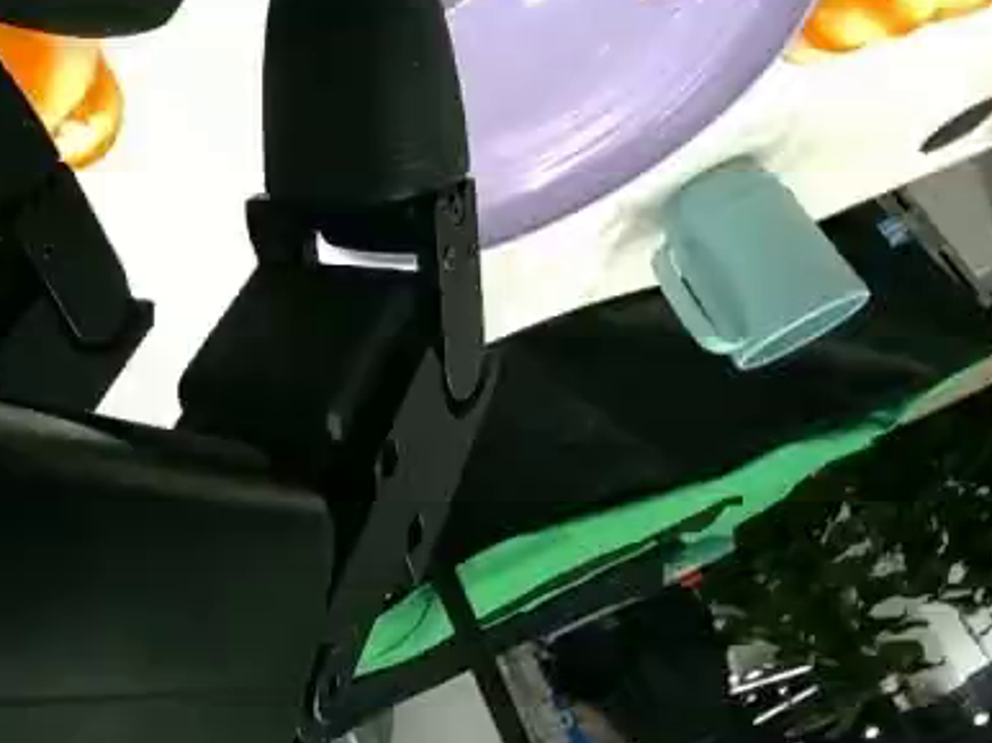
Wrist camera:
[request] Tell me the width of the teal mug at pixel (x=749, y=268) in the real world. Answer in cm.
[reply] 8.8 centimeters.
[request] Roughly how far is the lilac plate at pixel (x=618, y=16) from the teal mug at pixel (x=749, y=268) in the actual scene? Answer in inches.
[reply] 8.6 inches.
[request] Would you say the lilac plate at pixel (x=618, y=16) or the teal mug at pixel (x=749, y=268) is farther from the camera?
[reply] The teal mug.
